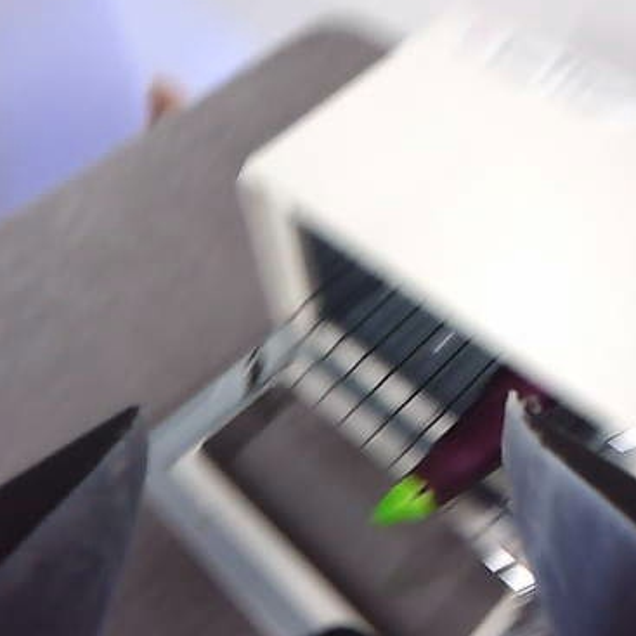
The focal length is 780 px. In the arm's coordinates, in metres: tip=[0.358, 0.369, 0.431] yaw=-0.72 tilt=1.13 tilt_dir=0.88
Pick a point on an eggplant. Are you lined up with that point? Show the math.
Eggplant: at (467, 460)
Going straight down, the gripper lands: below the picture
Error right in the picture ≈ 0.062 m
Error up in the picture ≈ 0.165 m
Picture right, in the arm's axes = (cos(yaw), sin(yaw)) = (cos(-0.72), sin(-0.72)) = (0.752, -0.659)
Picture up, in the arm's axes = (-sin(yaw), cos(yaw)) = (0.659, 0.752)
Move = error right × picture right + error up × picture up = 0.062 × (0.752, -0.659) + 0.165 × (0.659, 0.752) = (0.155, 0.083) m
Target = tip + move = (0.358, 0.369) + (0.155, 0.083) = (0.513, 0.452) m
Distance to move = √(0.155² + 0.083²) = 0.176 m
Lined up (within 0.02 m)? 0.176 ≥ 0.02, so no
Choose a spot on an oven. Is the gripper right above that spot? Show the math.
Oven: at (577, 193)
Going straight down, the gripper lands: below the picture
Error right in the picture ≈ 0.128 m
Error up in the picture ≈ 0.267 m
Picture right, in the arm's axes = (cos(yaw), sin(yaw)) = (cos(-0.72), sin(-0.72)) = (0.752, -0.659)
Picture up, in the arm's axes = (-sin(yaw), cos(yaw)) = (0.659, 0.752)
Move = error right × picture right + error up × picture up = 0.128 × (0.752, -0.659) + 0.267 × (0.659, 0.752) = (0.272, 0.116) m
Target = tip + move = (0.358, 0.369) + (0.272, 0.116) = (0.630, 0.485) m
Distance to move = √(0.272² + 0.116²) = 0.296 m
Lined up (within 0.02 m)? 0.296 ≥ 0.02, so no
